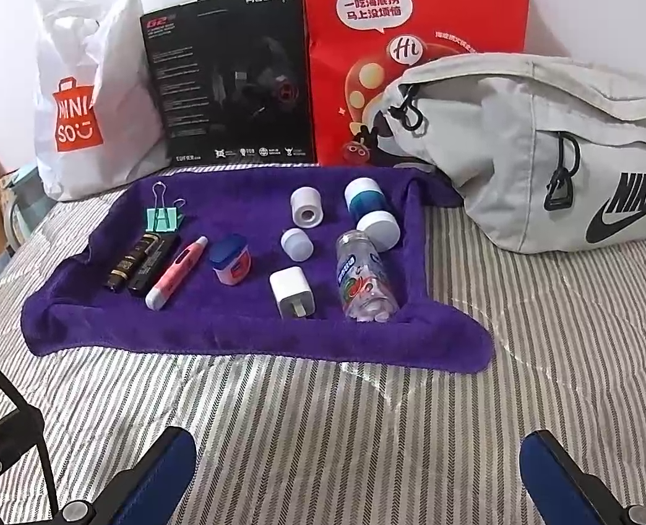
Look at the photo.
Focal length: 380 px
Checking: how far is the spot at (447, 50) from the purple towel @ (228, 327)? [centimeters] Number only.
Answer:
33.2
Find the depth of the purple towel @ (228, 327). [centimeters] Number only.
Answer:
24.9
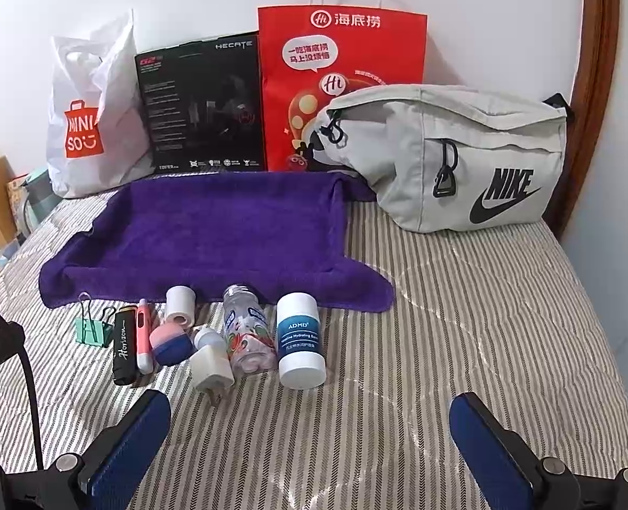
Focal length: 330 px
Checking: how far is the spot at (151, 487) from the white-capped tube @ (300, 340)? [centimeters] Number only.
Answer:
16.2
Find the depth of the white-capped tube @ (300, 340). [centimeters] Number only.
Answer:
23.9
